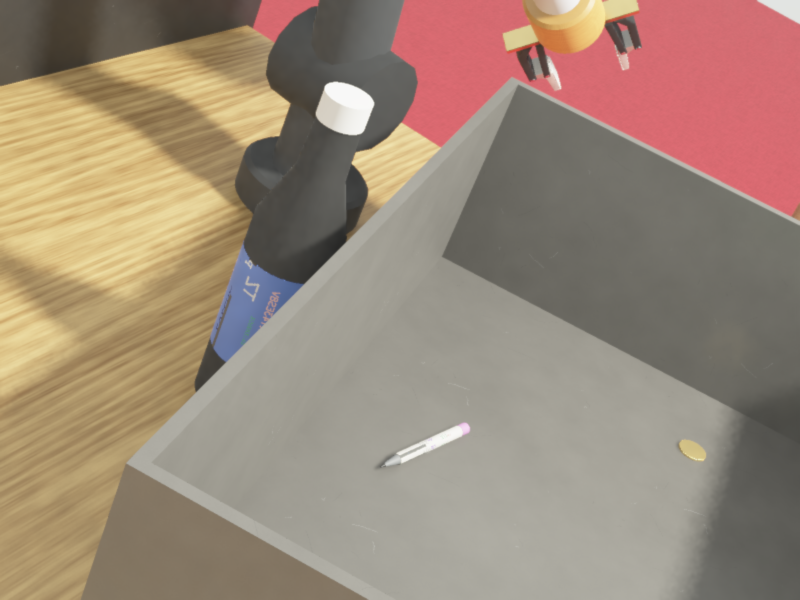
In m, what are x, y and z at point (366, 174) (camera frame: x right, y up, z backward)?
(-0.030, 0.112, -1.269)

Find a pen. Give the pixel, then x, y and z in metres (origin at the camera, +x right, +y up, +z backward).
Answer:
[427,445], at (0.019, -0.098, -0.959)

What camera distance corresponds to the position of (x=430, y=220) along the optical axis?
1.026m

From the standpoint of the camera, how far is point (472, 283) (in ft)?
3.845

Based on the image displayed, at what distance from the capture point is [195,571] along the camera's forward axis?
61.5 cm

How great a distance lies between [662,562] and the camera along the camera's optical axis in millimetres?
958

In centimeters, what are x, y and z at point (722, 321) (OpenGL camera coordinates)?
(25.6, -1.7, -112.7)

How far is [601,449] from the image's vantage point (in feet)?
3.417

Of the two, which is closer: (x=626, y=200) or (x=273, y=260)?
(x=273, y=260)

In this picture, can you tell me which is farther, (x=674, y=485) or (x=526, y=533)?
(x=674, y=485)

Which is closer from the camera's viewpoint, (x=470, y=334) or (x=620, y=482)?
(x=620, y=482)

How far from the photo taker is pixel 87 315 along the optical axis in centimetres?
96.1

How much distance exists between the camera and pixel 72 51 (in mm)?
1222

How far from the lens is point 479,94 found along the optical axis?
361.1 centimetres

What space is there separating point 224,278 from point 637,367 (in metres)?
0.346

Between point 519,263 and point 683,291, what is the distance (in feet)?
0.443

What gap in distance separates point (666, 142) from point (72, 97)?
279.0cm

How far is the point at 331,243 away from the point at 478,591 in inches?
9.10
